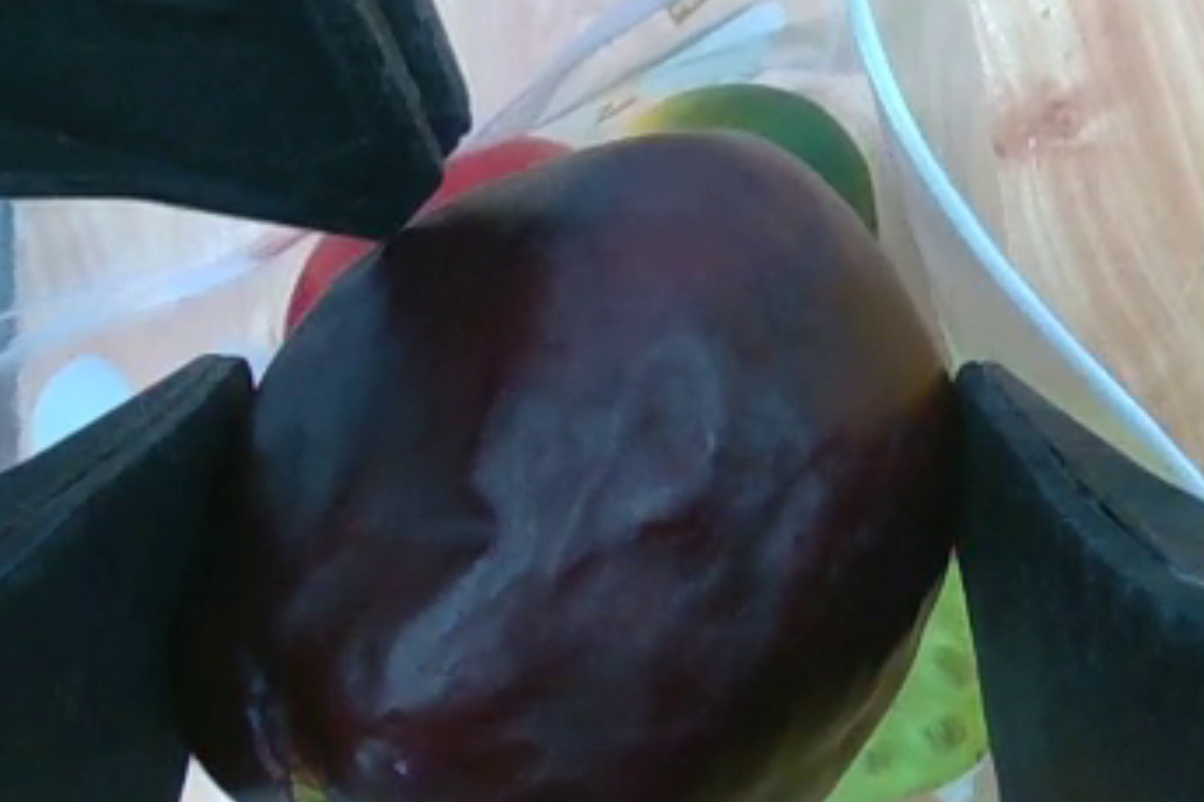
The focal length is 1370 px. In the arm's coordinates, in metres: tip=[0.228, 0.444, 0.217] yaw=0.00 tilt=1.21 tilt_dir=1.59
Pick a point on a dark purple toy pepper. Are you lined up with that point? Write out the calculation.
Dark purple toy pepper: at (582, 548)
Going straight down, the gripper lands at: (599, 397)
Error right in the picture ≈ 0.002 m
Error up in the picture ≈ -0.019 m
Picture right, in the arm's axes = (cos(yaw), sin(yaw)) = (cos(0.00), sin(0.00)) = (1.000, 0.000)
Picture up, in the arm's axes = (-sin(yaw), cos(yaw)) = (0.000, 1.000)
Move = error right × picture right + error up × picture up = 0.002 × (1.000, 0.000) + (-0.019) × (0.000, 1.000) = (0.002, -0.019) m
Target = tip + move = (0.228, 0.444) + (0.002, -0.019) = (0.230, 0.425) m
Distance to move = √(0.002² + (-0.019)²) = 0.019 m
Lined up (within 0.02 m)? 0.019 < 0.02, so yes
